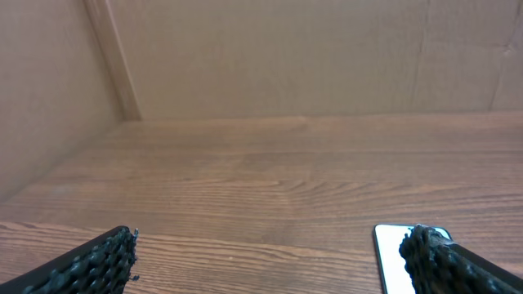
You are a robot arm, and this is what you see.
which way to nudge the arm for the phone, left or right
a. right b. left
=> a
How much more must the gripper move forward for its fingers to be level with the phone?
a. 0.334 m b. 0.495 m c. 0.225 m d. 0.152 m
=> d
